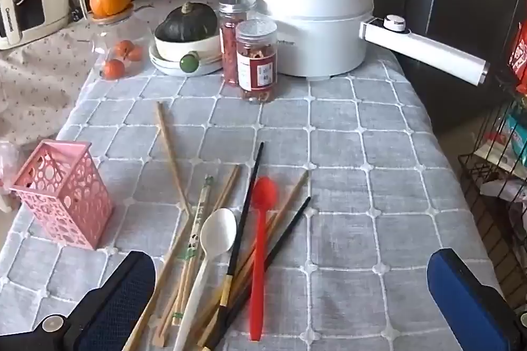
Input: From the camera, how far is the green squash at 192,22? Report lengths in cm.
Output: 49.7 centimeters.
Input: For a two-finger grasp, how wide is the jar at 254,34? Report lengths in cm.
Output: 5.5 centimeters.
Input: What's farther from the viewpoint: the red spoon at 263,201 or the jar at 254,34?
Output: The jar.
